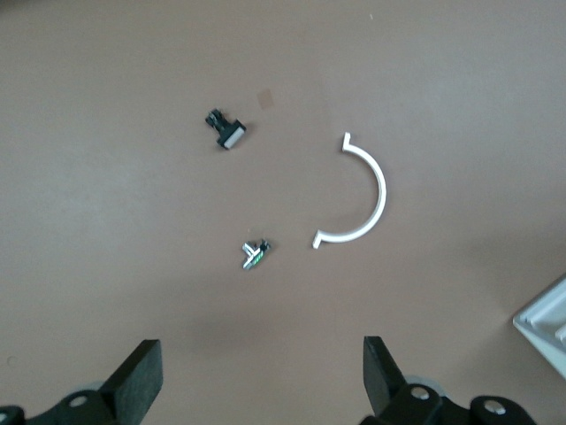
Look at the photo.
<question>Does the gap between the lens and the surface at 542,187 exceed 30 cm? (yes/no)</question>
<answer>yes</answer>
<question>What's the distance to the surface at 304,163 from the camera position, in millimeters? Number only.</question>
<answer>580</answer>
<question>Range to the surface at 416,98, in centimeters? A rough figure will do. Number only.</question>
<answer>56</answer>
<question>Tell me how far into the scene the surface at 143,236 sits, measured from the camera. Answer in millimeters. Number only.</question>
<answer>611</answer>
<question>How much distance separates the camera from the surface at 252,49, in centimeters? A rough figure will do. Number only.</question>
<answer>57</answer>
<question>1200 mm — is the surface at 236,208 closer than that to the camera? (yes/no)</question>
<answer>yes</answer>
